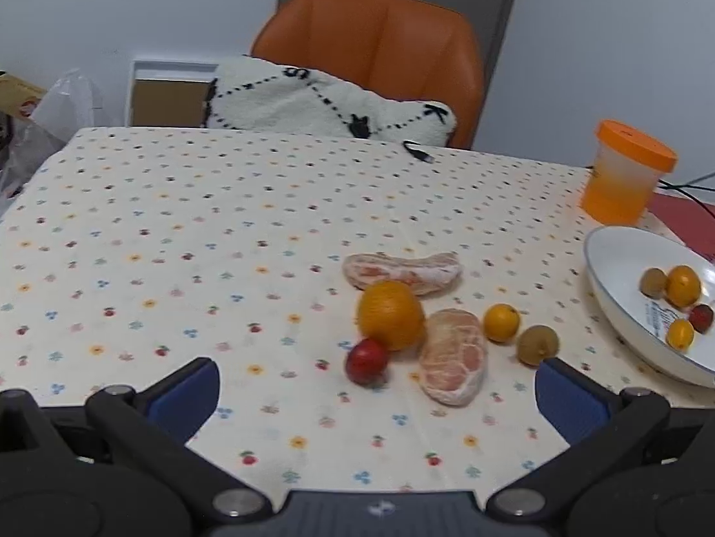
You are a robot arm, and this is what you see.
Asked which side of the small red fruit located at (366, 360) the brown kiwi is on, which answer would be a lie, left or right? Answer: left
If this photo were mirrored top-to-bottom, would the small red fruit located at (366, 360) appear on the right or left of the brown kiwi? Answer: left
